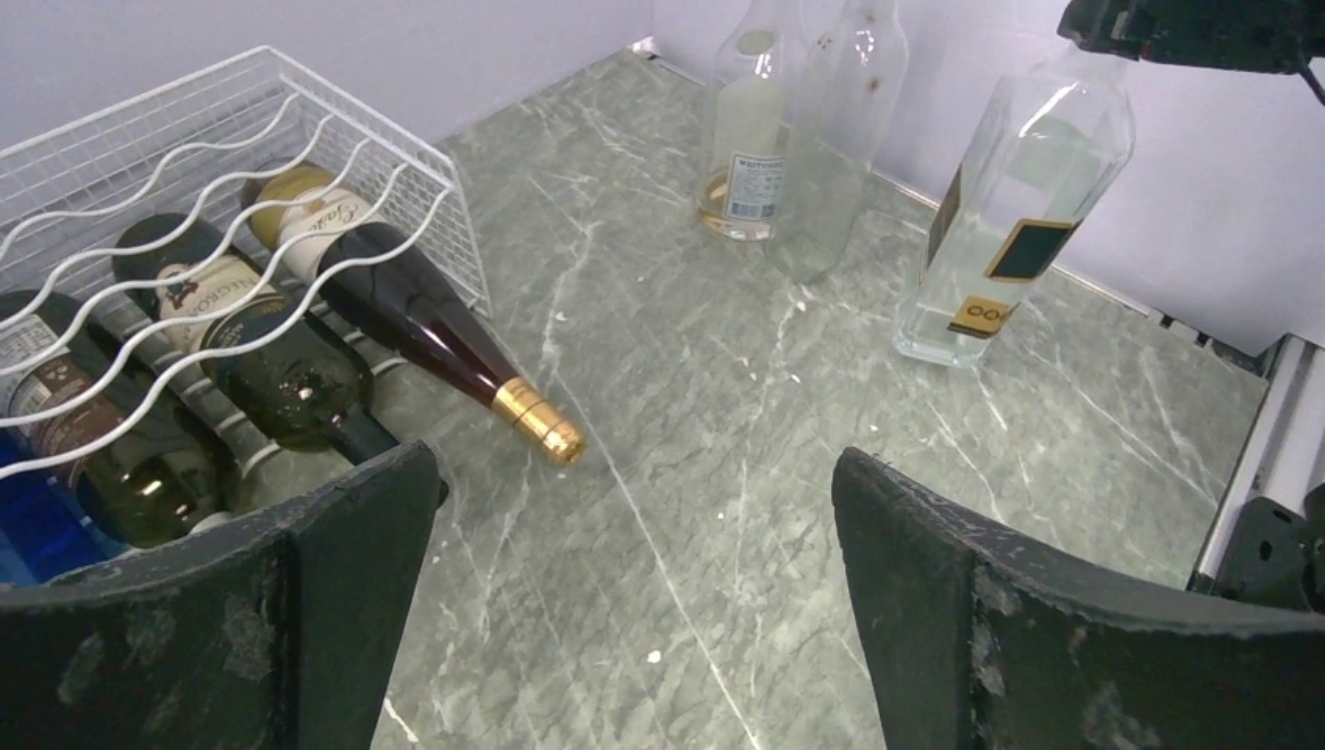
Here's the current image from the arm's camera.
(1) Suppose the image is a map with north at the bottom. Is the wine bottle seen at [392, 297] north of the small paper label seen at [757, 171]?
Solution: yes
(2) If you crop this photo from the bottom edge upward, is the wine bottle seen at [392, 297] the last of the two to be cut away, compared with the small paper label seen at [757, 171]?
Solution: no
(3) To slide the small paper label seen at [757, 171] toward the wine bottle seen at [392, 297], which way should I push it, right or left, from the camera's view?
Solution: left
